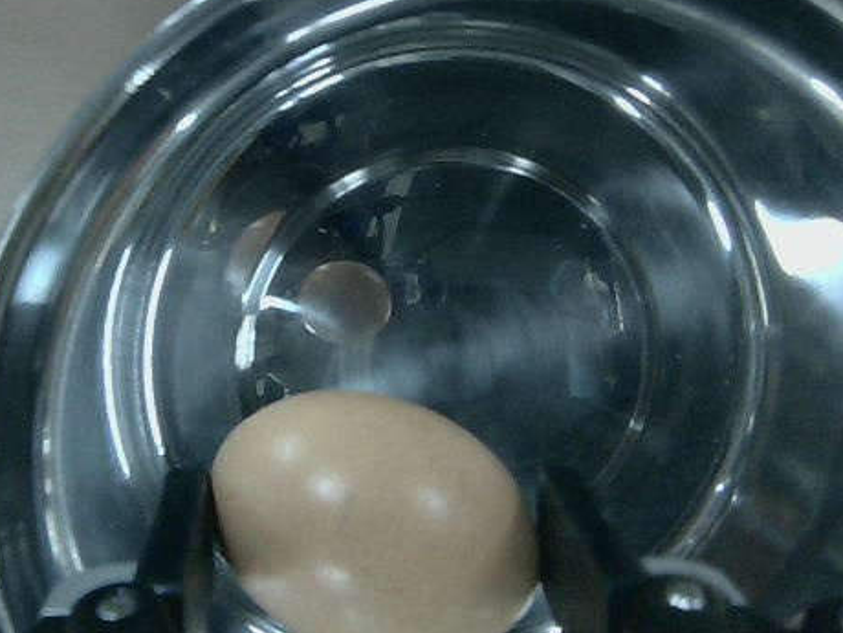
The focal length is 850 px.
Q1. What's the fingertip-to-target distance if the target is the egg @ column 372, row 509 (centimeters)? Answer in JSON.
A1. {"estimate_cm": 2.4}

